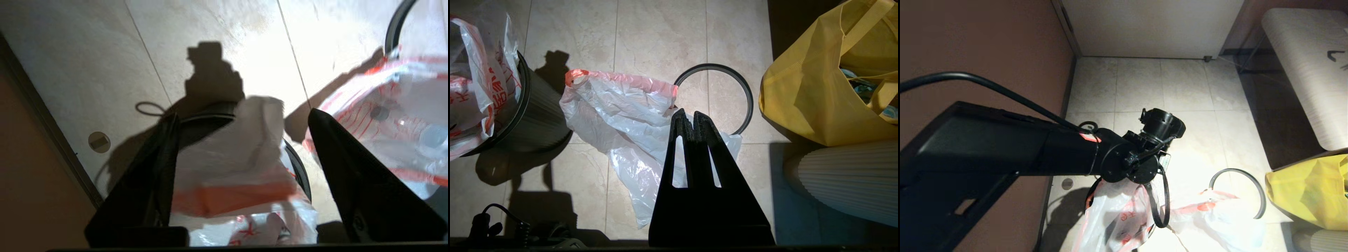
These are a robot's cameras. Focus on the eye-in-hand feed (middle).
1. Distance of point 834,204 relative to the bin @ 534,122? [inches] A rough figure will do.
28 inches
2. Who's farther from the camera here, the bin @ 534,122 or point 683,53?
point 683,53
3. Give the 3D distance separating point 795,152 and point 576,182. [inches] A rough figure will do.
27 inches
4. does point 795,152 sit further than 20 inches away from the lens
(Y/N)
Y
5. depth from camera for point 834,204
[inches] A rough figure will do.
20 inches
6. Tell me how far into the scene point 576,182 sits, measured from the camera. [inches] A rough figure will do.
27 inches
7. What is the direct line distance between point 686,91 and point 630,91? [inches] A rough figure will do.
14 inches
